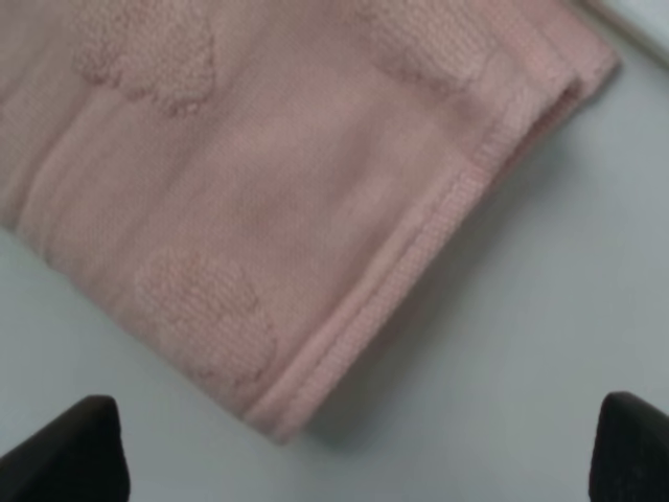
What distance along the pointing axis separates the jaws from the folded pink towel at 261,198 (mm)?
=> 45
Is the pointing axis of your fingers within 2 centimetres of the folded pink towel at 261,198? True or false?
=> False.
